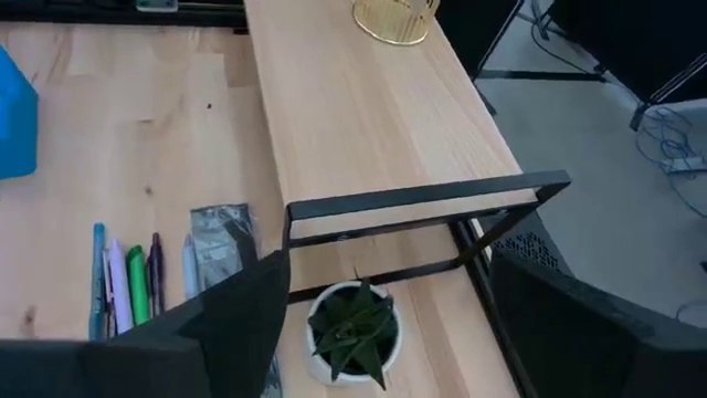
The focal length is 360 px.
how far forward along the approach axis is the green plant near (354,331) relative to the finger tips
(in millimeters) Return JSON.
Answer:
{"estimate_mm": 118}
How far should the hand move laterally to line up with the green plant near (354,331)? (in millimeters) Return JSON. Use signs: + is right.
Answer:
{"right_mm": -12}
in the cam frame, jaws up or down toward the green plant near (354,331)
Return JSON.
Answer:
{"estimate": "down"}
